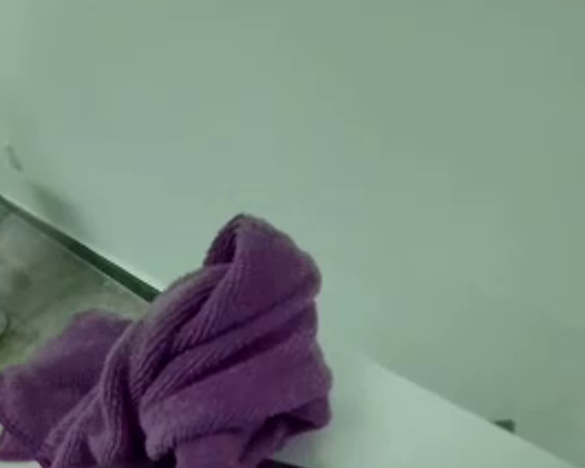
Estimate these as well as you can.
- viewer distance to the surface at (396,343): 45.0 cm
- viewer distance to the surface at (96,226): 79.7 cm
- viewer distance to the surface at (60,157): 69.2 cm
- viewer distance to the surface at (184,208): 54.5 cm
- viewer distance to the surface at (480,84): 25.2 cm
- viewer distance to the surface at (394,325): 43.7 cm
- depth reading for the surface at (325,51): 29.8 cm
